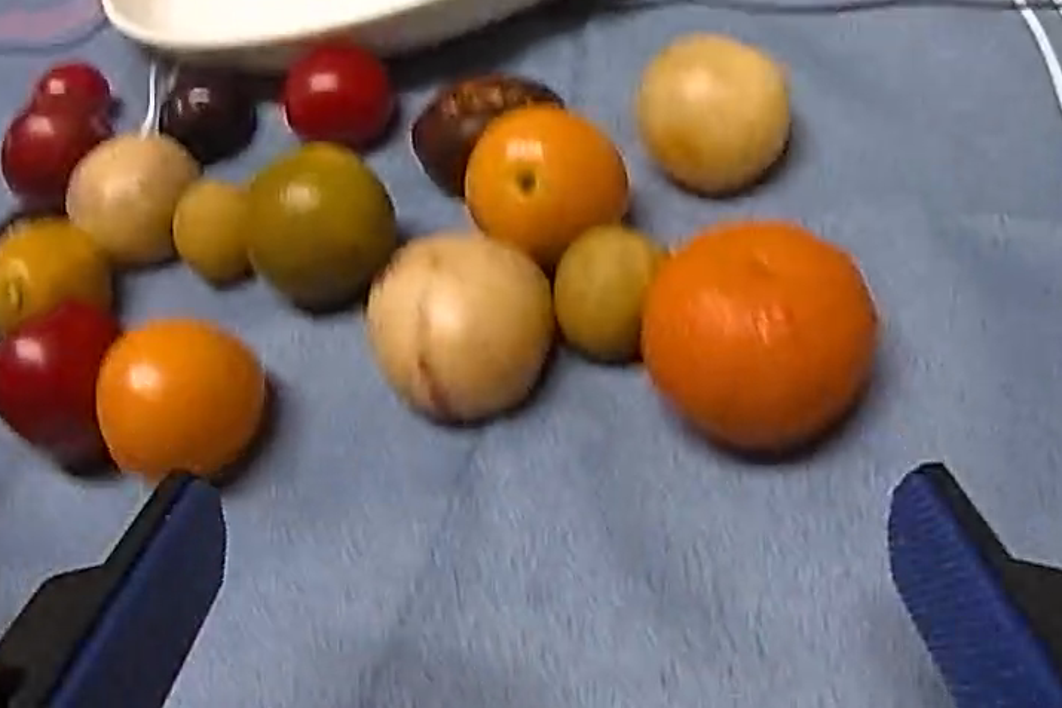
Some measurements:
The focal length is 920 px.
If the dark purple fruit at (x=207, y=110) is nudged a bit to the right in the camera view, does the horizontal gap between it and the beige round fruit at (x=710, y=110) shrink?
[A] yes
[B] no
A
Hit the dark purple fruit at (x=207, y=110) from its right side, as seen in the image: would it move toward the picture's middle?
[A] yes
[B] no
B
